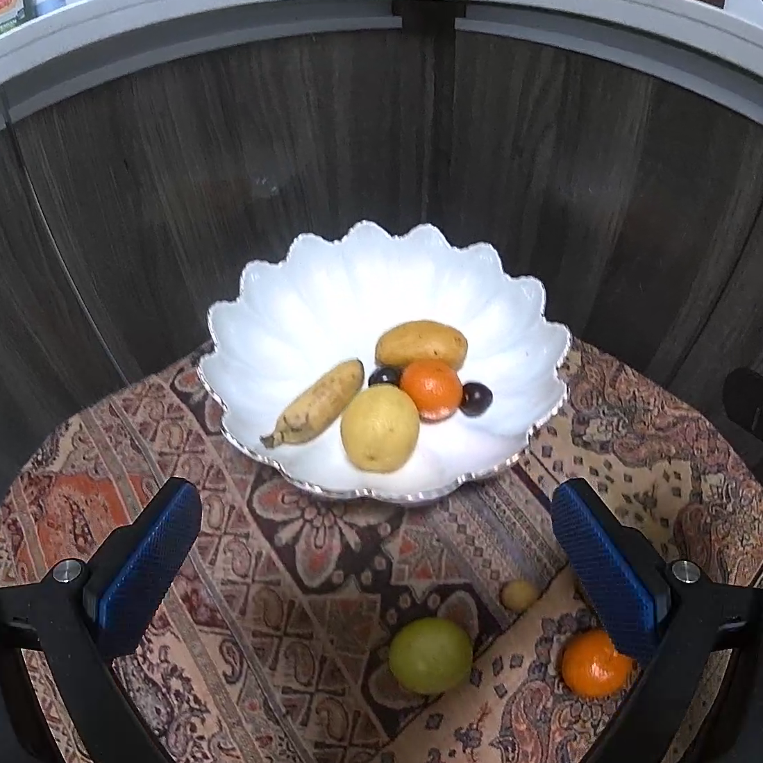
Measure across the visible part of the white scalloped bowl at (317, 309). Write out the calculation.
True size ≈ 26.4 cm
Edges: (214, 349), (558, 375)
Size in the image = √((558 − 214)² + (375 − 349)²) = 345 px
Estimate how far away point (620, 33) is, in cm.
23.2
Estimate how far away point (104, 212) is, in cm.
31.0
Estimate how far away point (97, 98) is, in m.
0.243
